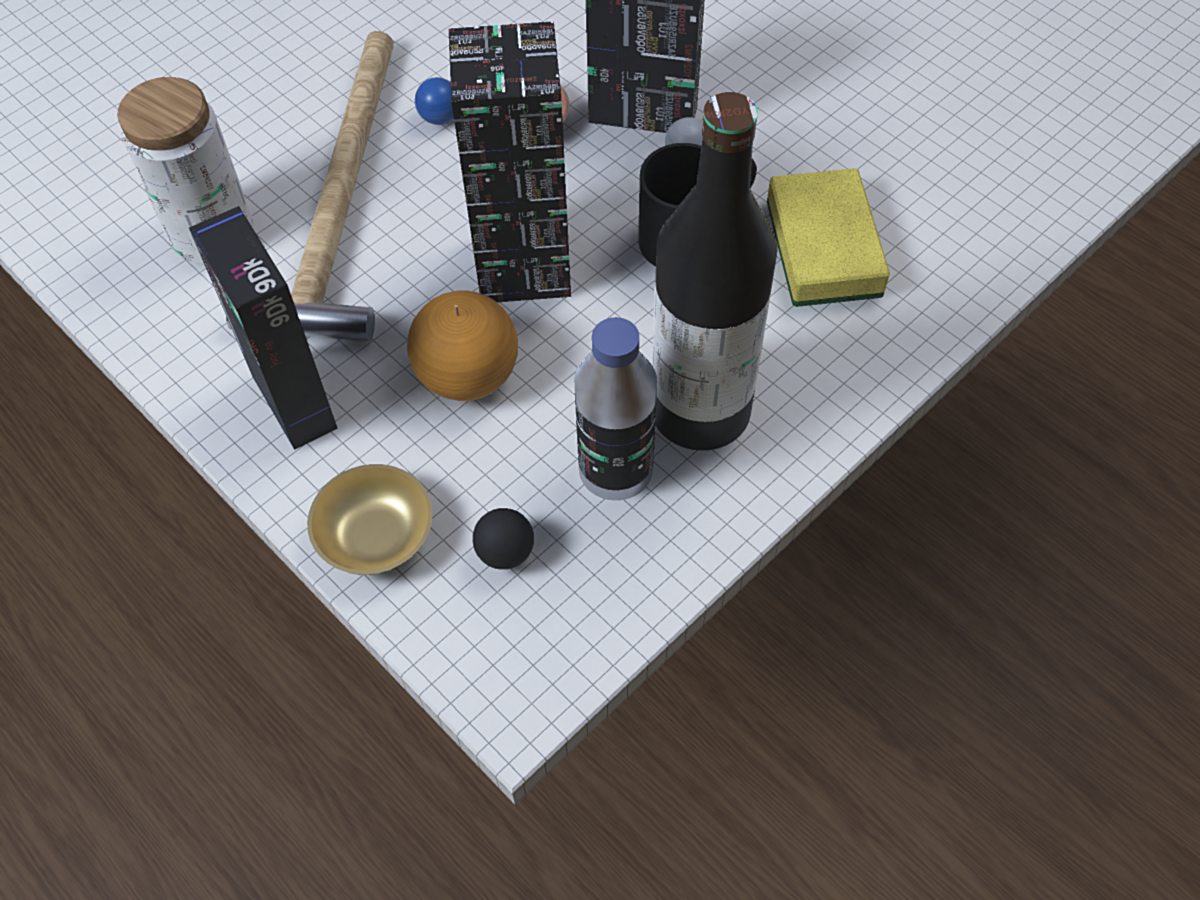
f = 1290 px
Q1. Let me know whether the sponge at (827, 237) is farther from the camera than 2000 mm. Return JSON.
A1. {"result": false}

Q2. distance from camera to the bottle at (615, 412), in millimeters? Return JSON.
A2. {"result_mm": 834}

Q3. Where along the depth axis is the bowl at (369, 519), counting from the camera, in millimeters? Return JSON.
A3. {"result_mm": 923}

Q4. Compute the depth of the ball at (503, 538) in camera coordinates. Measure in millimeters. Return JSON.
A4. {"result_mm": 873}

Q5. How far does the spot at pixel (667, 310) lie from the point of view of this shot, in millimeters? Return JSON.
A5. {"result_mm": 834}

Q6. Guess how far the spot at pixel (330, 330) is from the lens. Measure in millimeters. Return JSON.
A6. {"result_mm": 992}

